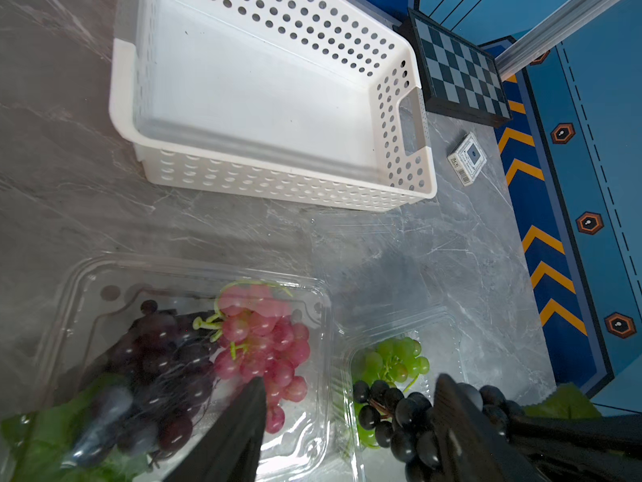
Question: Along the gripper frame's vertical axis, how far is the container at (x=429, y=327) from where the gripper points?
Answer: 0.188 metres down

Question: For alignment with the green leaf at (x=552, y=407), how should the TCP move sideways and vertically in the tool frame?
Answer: 0.129 metres to the right and 0.082 metres down

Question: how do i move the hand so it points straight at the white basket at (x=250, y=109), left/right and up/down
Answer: 0.111 metres to the left and 0.071 metres up

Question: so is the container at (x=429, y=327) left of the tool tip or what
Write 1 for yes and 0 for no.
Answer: 0

